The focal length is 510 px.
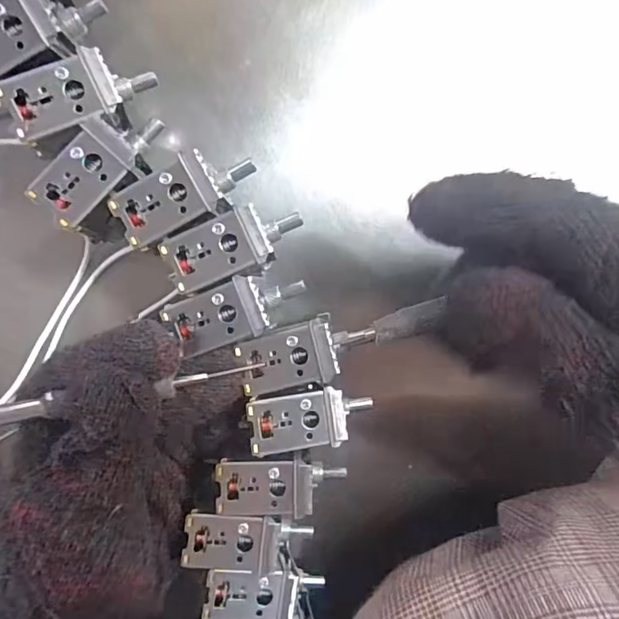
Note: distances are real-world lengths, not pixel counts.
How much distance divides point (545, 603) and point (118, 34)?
432mm

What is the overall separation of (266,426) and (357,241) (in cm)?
10.2

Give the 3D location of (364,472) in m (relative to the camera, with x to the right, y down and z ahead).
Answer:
(0.032, 0.095, 0.297)

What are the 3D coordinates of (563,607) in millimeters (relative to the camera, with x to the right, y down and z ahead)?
(80, 94, 161)

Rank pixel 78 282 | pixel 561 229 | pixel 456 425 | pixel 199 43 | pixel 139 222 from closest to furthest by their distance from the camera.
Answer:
pixel 561 229 < pixel 139 222 < pixel 78 282 < pixel 456 425 < pixel 199 43

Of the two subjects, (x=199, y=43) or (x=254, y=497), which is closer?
(x=254, y=497)

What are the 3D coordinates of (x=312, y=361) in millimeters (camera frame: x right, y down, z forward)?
(1, 20, 197)

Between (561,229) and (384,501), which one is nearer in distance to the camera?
(561,229)

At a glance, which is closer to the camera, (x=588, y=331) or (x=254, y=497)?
(x=588, y=331)

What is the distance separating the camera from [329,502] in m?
0.30

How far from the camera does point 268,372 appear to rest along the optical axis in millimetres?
200

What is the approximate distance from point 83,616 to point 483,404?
20.3cm

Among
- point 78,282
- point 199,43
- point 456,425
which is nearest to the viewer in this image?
point 78,282

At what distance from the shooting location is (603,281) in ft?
0.52

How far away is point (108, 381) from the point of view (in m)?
0.17

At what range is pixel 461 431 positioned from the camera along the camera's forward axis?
277 mm

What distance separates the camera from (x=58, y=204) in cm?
18.5

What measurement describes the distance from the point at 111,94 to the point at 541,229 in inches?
6.07

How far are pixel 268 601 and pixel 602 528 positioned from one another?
0.14 meters

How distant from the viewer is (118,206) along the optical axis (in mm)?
186

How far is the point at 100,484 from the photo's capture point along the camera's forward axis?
17.3cm

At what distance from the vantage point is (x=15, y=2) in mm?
175

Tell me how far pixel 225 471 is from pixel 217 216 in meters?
0.10
